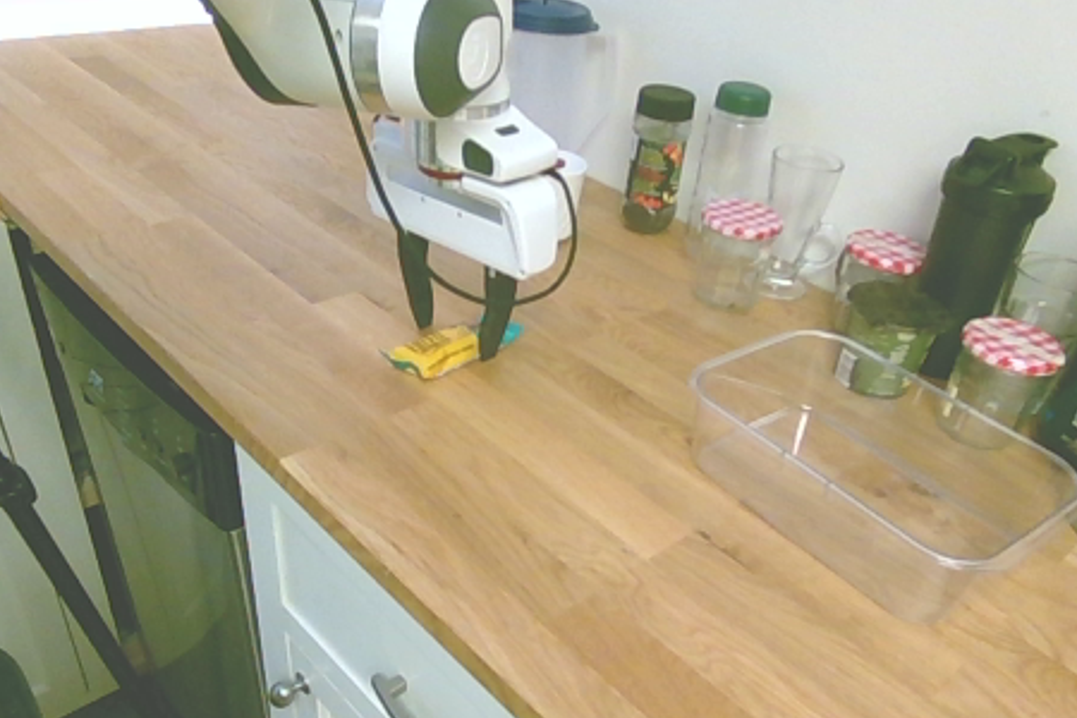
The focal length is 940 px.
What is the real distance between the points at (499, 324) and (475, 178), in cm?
13.6
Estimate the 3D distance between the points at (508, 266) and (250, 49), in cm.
24.2
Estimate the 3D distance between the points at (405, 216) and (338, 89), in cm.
19.0
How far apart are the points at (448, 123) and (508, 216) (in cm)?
8.1
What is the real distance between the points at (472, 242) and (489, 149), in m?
0.090
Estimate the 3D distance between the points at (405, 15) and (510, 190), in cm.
15.5
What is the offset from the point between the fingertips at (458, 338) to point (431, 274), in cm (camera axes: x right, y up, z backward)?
-2.4, 5.9, 0.5
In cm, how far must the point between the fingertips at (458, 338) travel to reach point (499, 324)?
6.4
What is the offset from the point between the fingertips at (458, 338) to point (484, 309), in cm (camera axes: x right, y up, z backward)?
2.8, 1.7, 6.0
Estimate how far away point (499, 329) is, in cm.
81.9
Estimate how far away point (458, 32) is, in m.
0.599
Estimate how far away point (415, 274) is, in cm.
85.0
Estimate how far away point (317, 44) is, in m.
0.608
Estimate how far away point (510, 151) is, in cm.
70.0
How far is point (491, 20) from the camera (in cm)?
63.0
